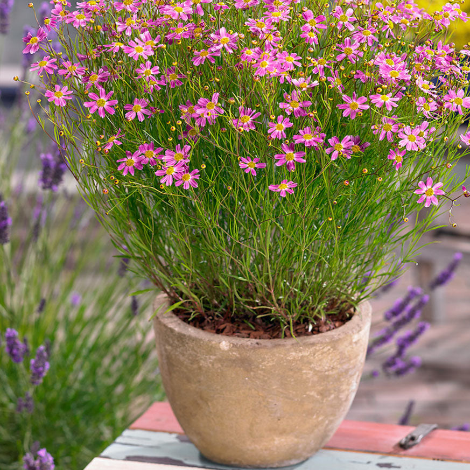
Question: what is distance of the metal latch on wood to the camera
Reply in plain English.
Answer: The depth is 104.1cm.

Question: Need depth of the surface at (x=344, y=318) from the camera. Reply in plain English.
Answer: About 98.7cm from the camera.

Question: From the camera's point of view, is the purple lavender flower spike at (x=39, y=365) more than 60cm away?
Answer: yes

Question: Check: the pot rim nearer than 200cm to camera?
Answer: yes

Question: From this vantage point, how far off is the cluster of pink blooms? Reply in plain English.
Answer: 84.3cm or so.

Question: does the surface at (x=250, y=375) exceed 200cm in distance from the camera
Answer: no

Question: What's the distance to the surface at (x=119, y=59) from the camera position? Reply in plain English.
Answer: Somewhere near 89.4cm.

